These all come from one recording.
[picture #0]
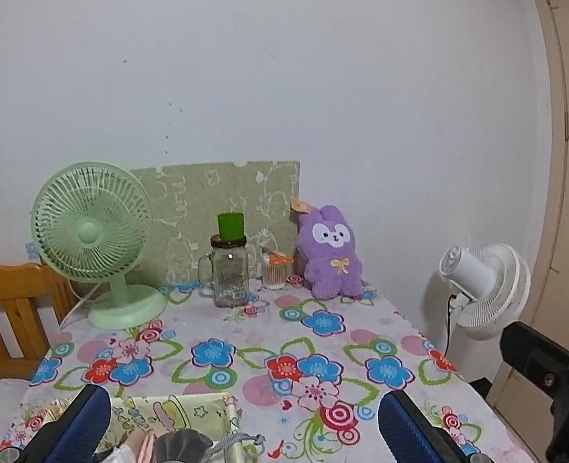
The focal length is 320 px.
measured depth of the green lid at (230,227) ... 24 inches.
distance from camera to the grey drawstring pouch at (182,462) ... 8 inches.
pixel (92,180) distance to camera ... 17 inches.
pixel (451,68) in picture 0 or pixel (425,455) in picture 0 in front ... Pixel (425,455) in picture 0.
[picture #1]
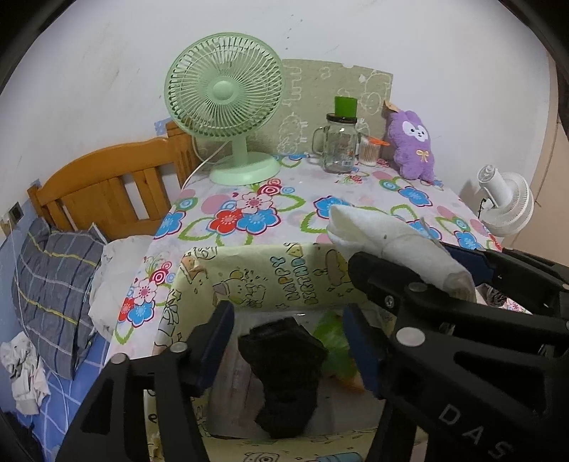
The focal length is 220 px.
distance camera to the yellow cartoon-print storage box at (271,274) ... 7 inches.
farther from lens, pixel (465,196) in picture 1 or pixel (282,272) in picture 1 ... Pixel (465,196) in picture 1.
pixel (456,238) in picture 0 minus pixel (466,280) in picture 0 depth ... 7 inches.
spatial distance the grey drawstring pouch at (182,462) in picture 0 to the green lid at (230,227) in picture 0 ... 18 inches.
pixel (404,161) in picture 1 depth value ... 19 inches.
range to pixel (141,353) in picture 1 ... 7 inches.
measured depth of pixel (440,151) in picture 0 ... 34 inches.
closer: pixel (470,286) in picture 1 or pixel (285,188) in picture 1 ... Pixel (470,286) in picture 1.
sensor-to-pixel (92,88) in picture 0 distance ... 23 inches.
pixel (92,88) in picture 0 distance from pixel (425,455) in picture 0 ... 31 inches.
